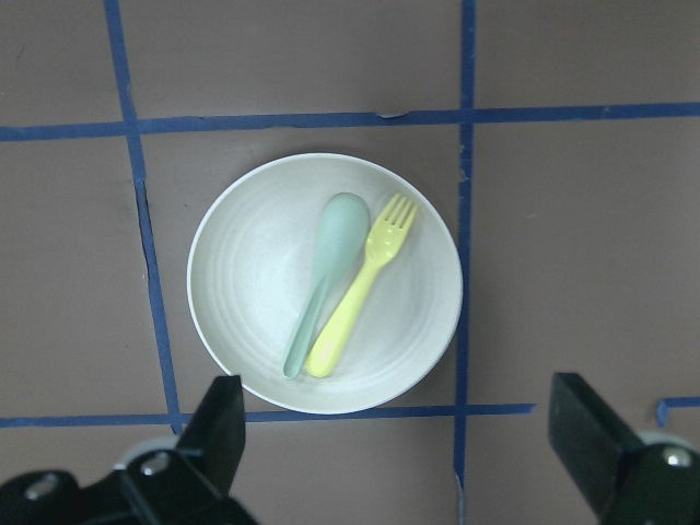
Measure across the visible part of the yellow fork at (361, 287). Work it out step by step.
Actual size ≈ 15.3 cm
Edge pixels: (317, 376), (406, 198)
Size in the image = √((406 - 317)² + (376 - 198)²) = 199 px
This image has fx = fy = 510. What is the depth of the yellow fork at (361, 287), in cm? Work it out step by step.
Depth = focal length · actual size / size in the image = 510 · 15.3 / 199 = 39.2 cm
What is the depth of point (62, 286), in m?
0.391
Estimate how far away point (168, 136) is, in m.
0.362
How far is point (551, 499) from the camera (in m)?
0.456
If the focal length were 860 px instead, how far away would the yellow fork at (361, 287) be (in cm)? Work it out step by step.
Depth = focal length · actual size / size in the image = 860 · 15.3 / 199 = 66.1 cm
